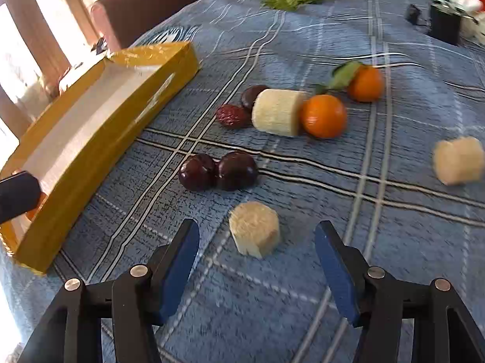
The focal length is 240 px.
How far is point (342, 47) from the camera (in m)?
0.250
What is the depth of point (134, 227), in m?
0.164
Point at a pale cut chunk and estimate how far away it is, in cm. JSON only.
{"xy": [255, 234], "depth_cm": 12.8}
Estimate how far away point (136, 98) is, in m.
0.214
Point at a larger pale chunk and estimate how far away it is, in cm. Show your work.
Location: (278, 113)
Opposite edges: (253, 105), (299, 115)
Size in the image = sqrt((299 - 253)^2 + (115 - 105)^2) = 47 px
True size: about 3.5 cm
Depth = focal length * true size / size in the image = 240 * 3.5 / 47 = 17.9 cm
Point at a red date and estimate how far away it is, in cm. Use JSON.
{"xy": [232, 115], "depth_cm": 19.8}
